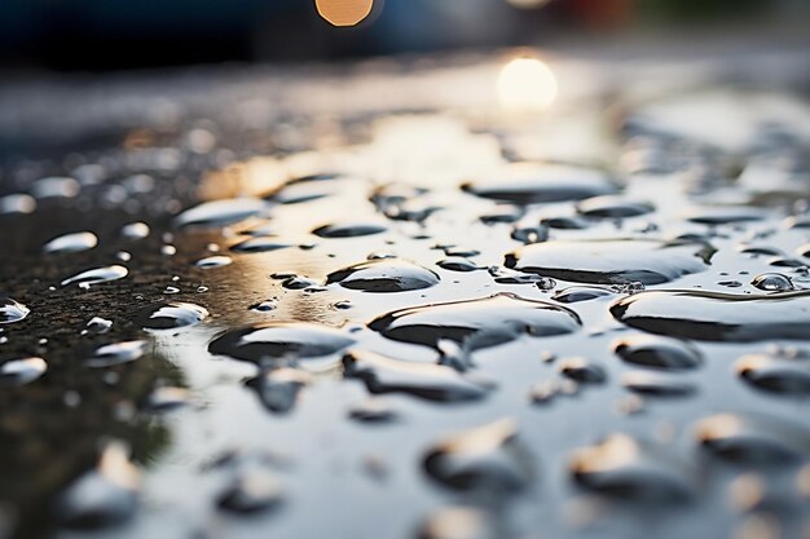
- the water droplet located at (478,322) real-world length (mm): 14
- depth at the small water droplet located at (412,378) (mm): 88
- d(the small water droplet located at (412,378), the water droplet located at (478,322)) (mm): 10
